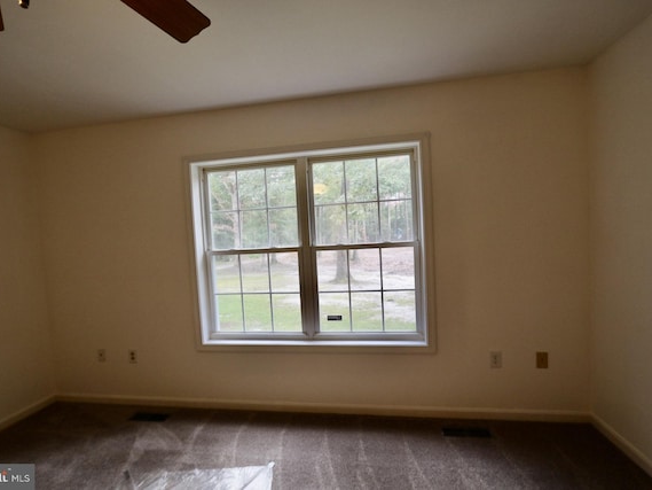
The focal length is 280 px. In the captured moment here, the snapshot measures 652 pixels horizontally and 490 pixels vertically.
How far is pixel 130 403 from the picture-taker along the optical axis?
7.64 feet

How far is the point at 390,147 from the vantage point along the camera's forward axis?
205 centimetres

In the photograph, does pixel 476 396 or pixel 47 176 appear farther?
pixel 47 176

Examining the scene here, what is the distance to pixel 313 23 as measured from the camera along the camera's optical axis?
133cm

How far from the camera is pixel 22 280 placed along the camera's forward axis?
2266 mm

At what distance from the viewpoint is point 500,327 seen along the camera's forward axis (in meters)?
1.94

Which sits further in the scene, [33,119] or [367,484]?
[33,119]

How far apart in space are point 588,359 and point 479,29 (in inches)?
84.7

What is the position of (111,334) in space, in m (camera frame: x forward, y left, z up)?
(2.35, 1.84, -0.77)

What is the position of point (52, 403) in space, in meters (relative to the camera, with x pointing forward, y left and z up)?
(2.39, 2.40, -1.39)

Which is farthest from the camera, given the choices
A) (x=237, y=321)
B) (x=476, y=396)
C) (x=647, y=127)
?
(x=237, y=321)

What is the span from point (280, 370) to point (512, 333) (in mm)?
1707

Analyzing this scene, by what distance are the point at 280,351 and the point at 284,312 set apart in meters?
0.30

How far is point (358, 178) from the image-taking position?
2135 mm

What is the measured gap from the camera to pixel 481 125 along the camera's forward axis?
1.89 metres

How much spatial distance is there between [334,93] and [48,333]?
10.4 ft

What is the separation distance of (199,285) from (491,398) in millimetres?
2325

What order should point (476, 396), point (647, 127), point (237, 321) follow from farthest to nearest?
point (237, 321), point (476, 396), point (647, 127)

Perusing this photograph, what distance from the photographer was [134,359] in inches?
91.4

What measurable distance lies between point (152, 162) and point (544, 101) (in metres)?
2.88

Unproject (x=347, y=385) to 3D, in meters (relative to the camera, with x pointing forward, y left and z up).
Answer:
(2.10, -0.16, -1.06)

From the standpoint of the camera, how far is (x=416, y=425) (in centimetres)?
194

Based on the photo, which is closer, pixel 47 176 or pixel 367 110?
pixel 367 110
